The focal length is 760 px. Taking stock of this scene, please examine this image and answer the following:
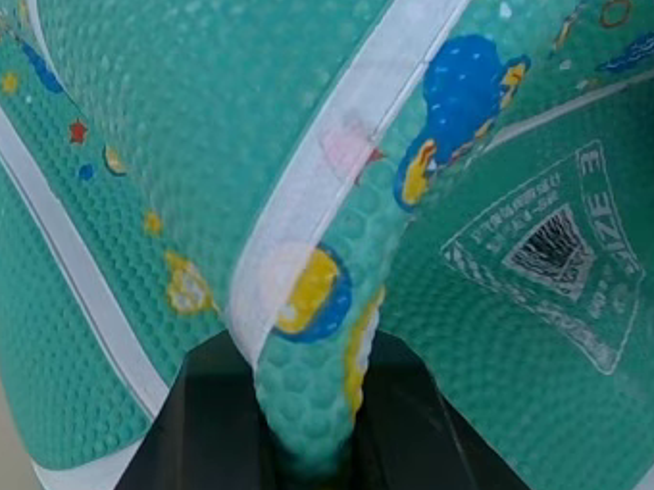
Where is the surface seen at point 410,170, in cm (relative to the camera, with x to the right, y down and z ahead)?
(0.8, -0.7, 7.3)

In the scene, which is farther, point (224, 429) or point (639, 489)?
point (639, 489)

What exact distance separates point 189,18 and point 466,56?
0.031m

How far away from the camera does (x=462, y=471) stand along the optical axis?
0.211 ft

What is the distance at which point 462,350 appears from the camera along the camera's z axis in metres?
0.123

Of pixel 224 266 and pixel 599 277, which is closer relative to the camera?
pixel 224 266

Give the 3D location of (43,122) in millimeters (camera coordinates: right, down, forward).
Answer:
(-48, -21, 124)

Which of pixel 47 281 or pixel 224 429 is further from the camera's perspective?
pixel 47 281

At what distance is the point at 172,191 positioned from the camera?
8.1 centimetres

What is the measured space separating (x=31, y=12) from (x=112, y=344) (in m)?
0.051

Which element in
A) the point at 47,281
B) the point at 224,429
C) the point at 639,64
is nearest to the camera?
the point at 224,429

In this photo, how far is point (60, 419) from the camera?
117mm

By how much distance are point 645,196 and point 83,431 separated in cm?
13.2

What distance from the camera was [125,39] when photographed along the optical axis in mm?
90

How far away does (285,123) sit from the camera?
7.4 centimetres

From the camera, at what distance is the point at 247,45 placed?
8.0 centimetres

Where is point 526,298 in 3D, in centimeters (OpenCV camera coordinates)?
(3.5, 1.0, 14.0)

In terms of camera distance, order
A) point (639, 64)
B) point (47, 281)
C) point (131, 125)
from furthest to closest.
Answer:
point (639, 64)
point (47, 281)
point (131, 125)

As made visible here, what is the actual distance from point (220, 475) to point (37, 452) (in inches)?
3.03

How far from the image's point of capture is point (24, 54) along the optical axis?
0.128m

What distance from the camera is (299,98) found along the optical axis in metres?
0.074

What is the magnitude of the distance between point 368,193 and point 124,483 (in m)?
0.034

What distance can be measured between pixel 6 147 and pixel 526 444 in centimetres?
10.1
